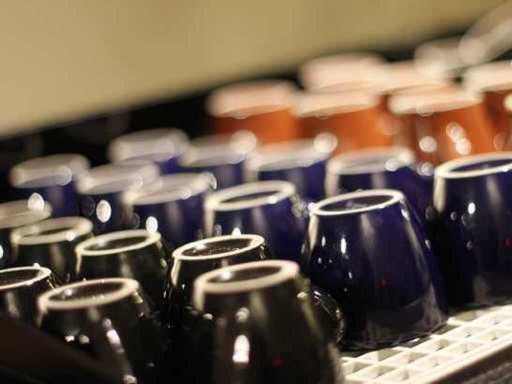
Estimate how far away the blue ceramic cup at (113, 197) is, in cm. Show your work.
Edge pixels: (78, 178), (155, 178)
Physical size ≈ 4.6 cm
Size in the image = 155 - 78 = 77 px
Focal length ≈ 1580 px
Depth = focal length · physical size / size in the image = 1580 · 4.6 / 77 = 94.4 cm
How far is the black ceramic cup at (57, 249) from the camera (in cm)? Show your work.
Edge pixels: (10, 235), (93, 235)
Physical size ≈ 4.1 cm
Size in the image = 93 - 10 = 83 px
Depth = focal length · physical size / size in the image = 1580 · 4.1 / 83 = 78.0 cm
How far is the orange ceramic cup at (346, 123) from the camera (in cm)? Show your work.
Edge pixels: (301, 124), (390, 118)
Physical size ≈ 5.7 cm
Size in the image = √((390 - 301)² + (124 - 118)²) = 89 px
Depth = focal length · physical size / size in the image = 1580 · 5.7 / 89 = 101.2 cm
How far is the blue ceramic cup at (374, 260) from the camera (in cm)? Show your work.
Edge pixels: (348, 192), (393, 345)
Physical size ≈ 7.4 cm
Size in the image = √((393 - 348)² + (345 - 192)²) = 159 px
Depth = focal length · physical size / size in the image = 1580 · 7.4 / 159 = 73.5 cm
